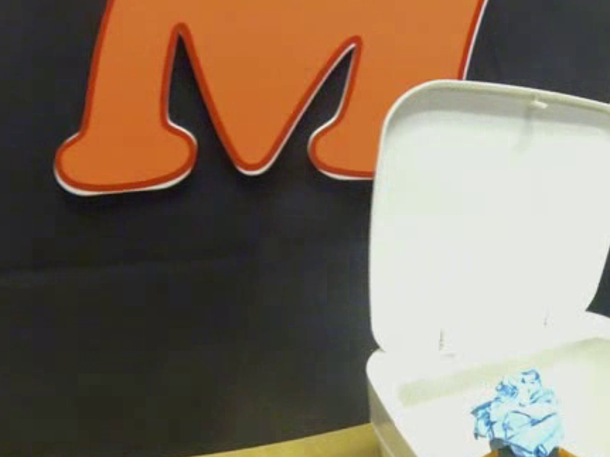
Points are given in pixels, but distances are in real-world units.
Question: What is the direct line distance between the point at (500, 178) and the point at (343, 341)?
Answer: 248 millimeters

Question: Can you tell how far the point at (354, 234) is from the camera?
Answer: 385 millimeters

Question: Can you tell me which is farther away, the point at (425, 357) or the point at (174, 193)?
Answer: The point at (174, 193)

Question: Looking at this photo, what's the depth of the point at (500, 178)?
Answer: 247 millimeters

Question: What distance is the point at (272, 309) from the camera at?
Answer: 406 millimeters

Question: Roughly how far is the point at (354, 234) from the point at (150, 358) in the actual scene?
Answer: 262 millimeters

